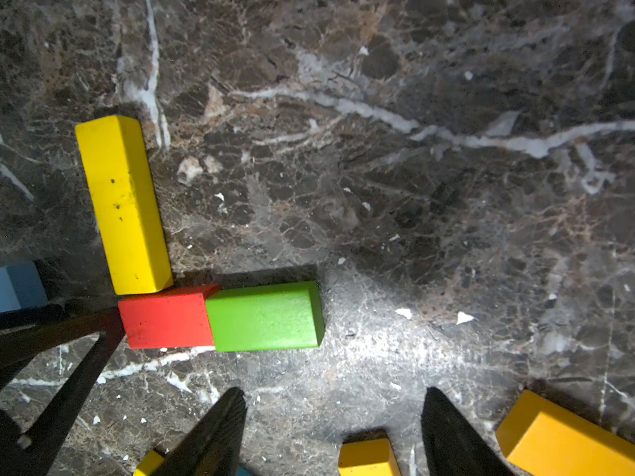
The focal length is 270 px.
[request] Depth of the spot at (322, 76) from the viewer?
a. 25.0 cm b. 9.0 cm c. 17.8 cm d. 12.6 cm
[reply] d
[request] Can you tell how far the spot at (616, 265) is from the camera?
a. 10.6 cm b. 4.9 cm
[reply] a
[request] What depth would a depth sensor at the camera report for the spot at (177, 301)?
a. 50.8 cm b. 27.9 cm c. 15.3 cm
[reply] c
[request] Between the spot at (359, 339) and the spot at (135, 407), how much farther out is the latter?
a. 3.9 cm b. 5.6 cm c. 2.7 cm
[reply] b
